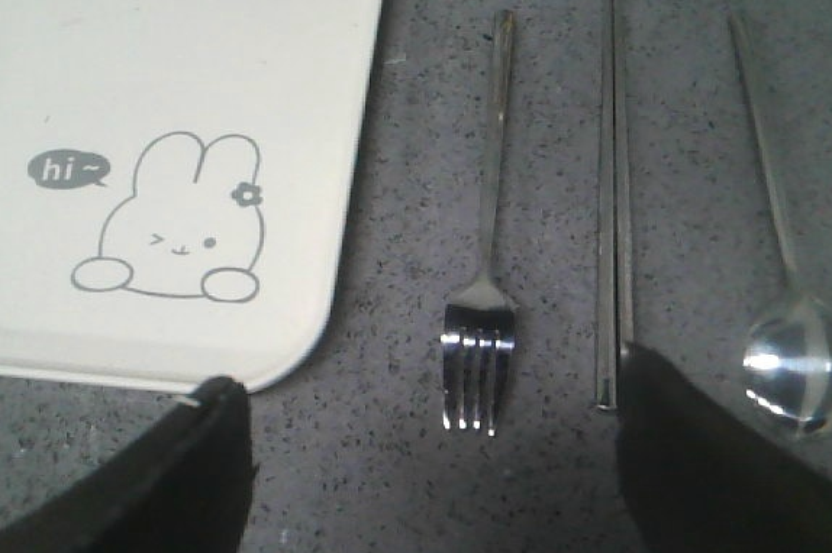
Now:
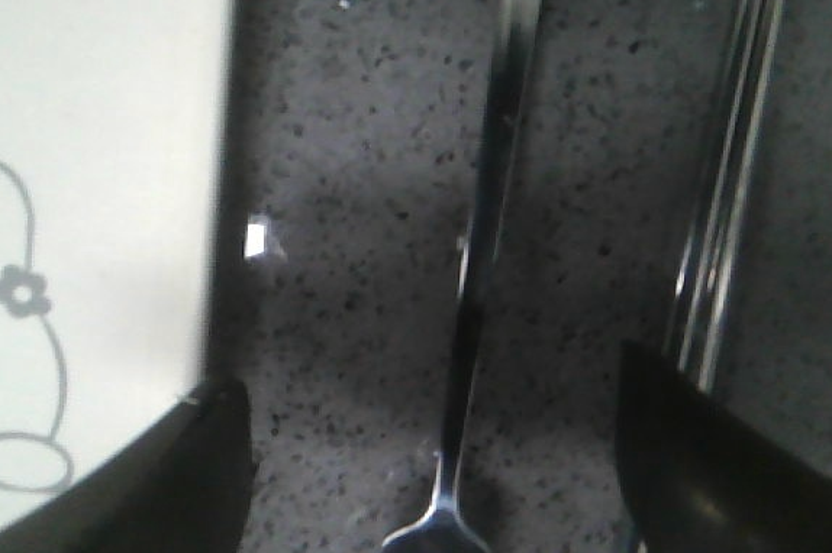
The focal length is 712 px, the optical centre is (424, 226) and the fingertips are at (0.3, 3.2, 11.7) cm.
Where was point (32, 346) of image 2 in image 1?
[248, 220]
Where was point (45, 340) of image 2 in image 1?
[256, 217]
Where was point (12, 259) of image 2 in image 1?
[245, 179]
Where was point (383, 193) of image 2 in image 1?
[439, 150]
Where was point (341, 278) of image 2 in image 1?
[418, 190]
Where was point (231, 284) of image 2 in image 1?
[358, 190]
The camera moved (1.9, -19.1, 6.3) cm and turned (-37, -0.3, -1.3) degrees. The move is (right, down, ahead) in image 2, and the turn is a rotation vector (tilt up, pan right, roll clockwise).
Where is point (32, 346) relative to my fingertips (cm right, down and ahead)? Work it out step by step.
In image 1: (248, 220)
Lens distortion: small
Corrected for the turn = (248, 220) rotated by (37, 0.3, 1.3) degrees = (213, -325)
Shift in y = -325 - 346 = -671 px
Pixels from centre = -325 - 226 = -551 px
Depth = (focal length * move down - pixels from centre * move ahead) / shift = (712 * (-19.1) - (-551) * 6.3) / (-671) = (-13599.2 - (-3471.3)) / (-671) = -10127.9 / (-671) = 15.1 cm
Right of the camera = (x - centre x) * depth / focal length = (32 - 424) * 15.1 / 712 = -8.3 cm
Down from the camera = (y - centre y) * depth / focal length = (346 - 226) * 15.1 / 712 = 2.5 cm
Offset = (right, down, depth) - fingertips = (-8.3, 2.5, 15.1) - (0.3, 3.2, 11.7) = (-8.6, -0.7, 3.4) cm
Would the fingertips close on that exact spot? no
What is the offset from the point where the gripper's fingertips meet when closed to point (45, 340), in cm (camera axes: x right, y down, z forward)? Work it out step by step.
In image 1: (256, 217)
Lens distortion: small
Corrected for the turn = (256, 217) rotated by (37, 0.3, 1.3) degrees = (223, -330)
Shift in y = -330 - 340 = -670 px
Pixels from centre = -330 - 226 = -556 px
Depth = (focal length * move down - pixels from centre * move ahead) / shift = (712 * (-19.1) - (-556) * 6.3) / (-670) = (-13599.2 - (-3502.8)) / (-670) = -10096.4 / (-670) = 15.1 cm
Right of the camera = (x - centre x) * depth / focal length = (45 - 424) * 15.1 / 712 = -8.0 cm
Down from the camera = (y - centre y) * depth / focal length = (340 - 226) * 15.1 / 712 = 2.4 cm
Offset = (right, down, depth) - fingertips = (-8.0, 2.4, 15.1) - (0.3, 3.2, 11.7) = (-8.3, -0.8, 3.4) cm
Would the fingertips close on that exact spot? no
